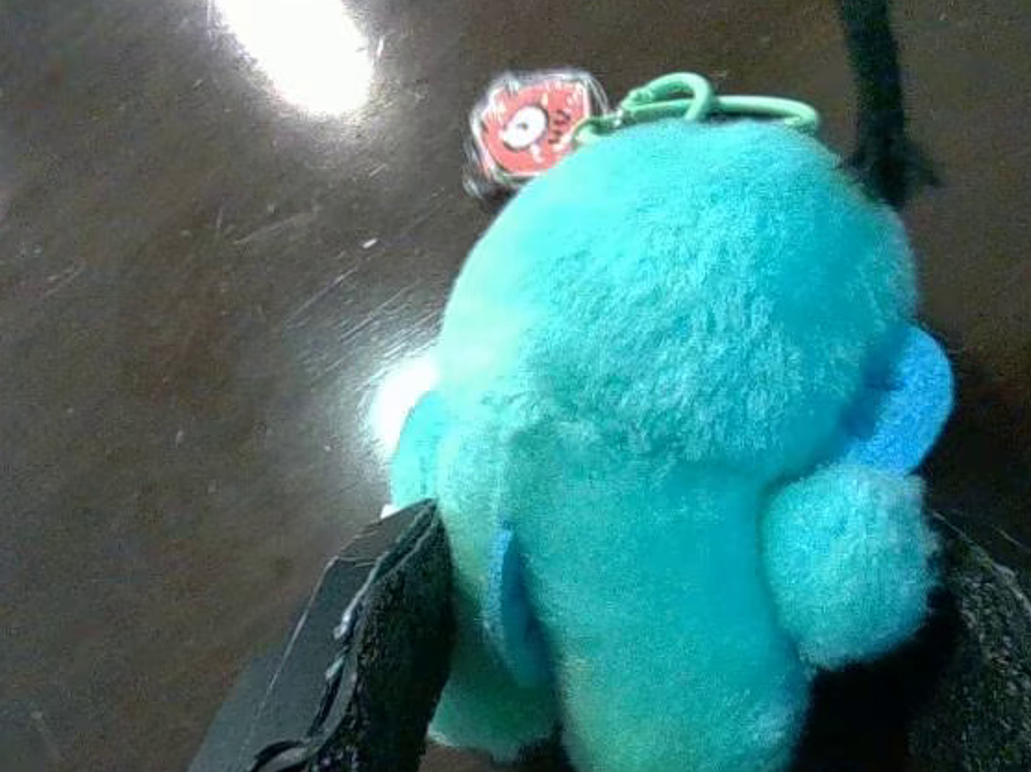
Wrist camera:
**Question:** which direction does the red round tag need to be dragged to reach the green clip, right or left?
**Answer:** right

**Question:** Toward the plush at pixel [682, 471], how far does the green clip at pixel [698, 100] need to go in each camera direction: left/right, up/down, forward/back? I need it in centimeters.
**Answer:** left by 1.1, down by 6.6 and back by 5.7

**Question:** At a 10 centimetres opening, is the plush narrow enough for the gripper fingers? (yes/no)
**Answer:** yes

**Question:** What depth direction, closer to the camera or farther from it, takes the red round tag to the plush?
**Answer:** closer

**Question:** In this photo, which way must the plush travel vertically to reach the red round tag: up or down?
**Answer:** up

